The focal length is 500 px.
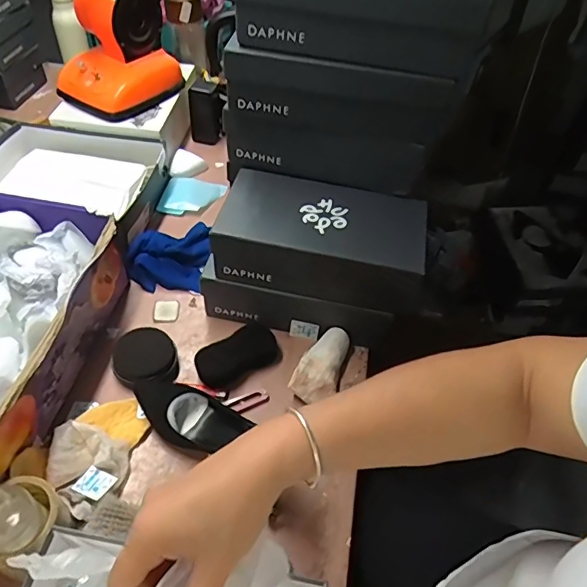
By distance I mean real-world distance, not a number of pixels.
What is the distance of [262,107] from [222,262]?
22.3 cm

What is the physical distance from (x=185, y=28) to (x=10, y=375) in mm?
858

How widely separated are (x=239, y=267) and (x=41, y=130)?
53.3cm

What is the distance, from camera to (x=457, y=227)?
1.460 metres

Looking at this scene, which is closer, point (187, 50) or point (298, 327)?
point (298, 327)

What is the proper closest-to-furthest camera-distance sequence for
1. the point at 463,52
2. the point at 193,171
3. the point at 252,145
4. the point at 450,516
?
1. the point at 450,516
2. the point at 463,52
3. the point at 252,145
4. the point at 193,171

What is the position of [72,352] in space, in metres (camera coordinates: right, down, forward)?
(-0.305, 0.081, 0.682)

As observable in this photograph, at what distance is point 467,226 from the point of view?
1.425m

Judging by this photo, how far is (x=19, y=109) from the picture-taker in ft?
3.756

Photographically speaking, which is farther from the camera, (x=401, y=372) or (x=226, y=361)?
(x=226, y=361)

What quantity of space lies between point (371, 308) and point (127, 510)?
415 mm

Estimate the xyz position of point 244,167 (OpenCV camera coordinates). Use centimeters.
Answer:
(-7.7, -19.6, 76.9)

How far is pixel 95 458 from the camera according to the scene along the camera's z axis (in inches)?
25.00

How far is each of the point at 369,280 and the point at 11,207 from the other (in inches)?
21.57

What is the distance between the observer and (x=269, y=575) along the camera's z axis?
31.6cm

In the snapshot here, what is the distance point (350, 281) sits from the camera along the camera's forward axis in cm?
69.9

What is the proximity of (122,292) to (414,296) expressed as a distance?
1.545 feet

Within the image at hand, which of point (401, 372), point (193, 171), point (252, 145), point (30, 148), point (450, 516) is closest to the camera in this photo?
point (401, 372)

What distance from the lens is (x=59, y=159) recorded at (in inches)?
37.95

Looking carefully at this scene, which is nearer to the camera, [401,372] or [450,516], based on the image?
[401,372]

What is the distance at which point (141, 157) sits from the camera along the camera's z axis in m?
0.957

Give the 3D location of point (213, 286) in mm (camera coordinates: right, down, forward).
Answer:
(-123, -11, 763)

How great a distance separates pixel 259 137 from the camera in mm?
729
